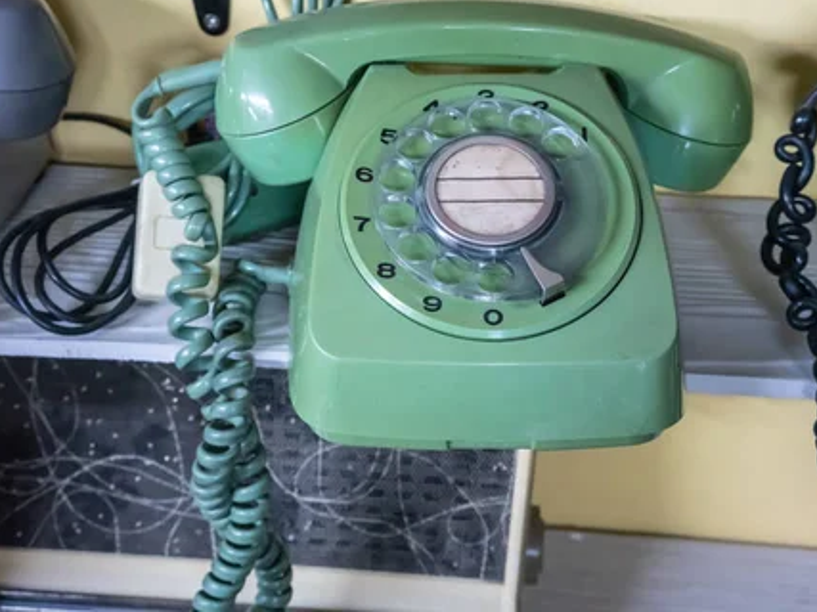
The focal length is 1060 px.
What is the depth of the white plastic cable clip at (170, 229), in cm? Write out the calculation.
Opposite edges: (152, 171), (152, 301)
True size across the view: about 7.4 cm
Size in pixels = 301 - 171 = 130 px
Depth = focal length * true size / size in pixels = 1060 * 7.4 / 130 = 60.3 cm
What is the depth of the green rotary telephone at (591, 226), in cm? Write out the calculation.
Opposite edges: (216, 128), (751, 128)
True size across the view: about 27.4 cm
Size in pixels = 751 - 216 = 535 px
Depth = focal length * true size / size in pixels = 1060 * 27.4 / 535 = 54.3 cm
